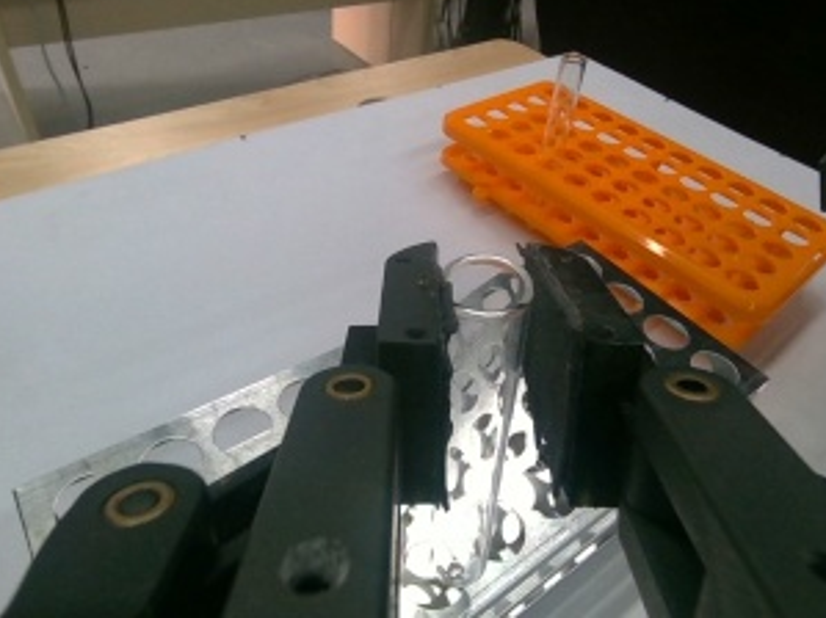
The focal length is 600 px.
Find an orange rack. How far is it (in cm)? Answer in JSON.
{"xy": [722, 246], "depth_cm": 34.5}
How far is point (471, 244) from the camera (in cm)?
39.4
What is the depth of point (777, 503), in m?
0.050
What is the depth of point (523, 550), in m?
0.174
